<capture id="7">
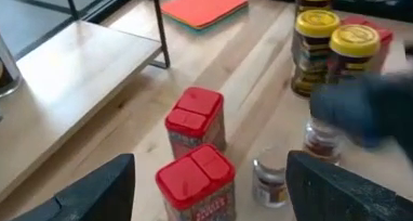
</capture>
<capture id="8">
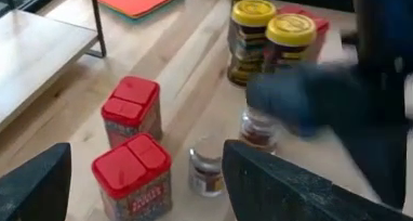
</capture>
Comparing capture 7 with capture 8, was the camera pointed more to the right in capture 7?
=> No
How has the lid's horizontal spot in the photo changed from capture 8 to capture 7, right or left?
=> Right
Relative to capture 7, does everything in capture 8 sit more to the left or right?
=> Left
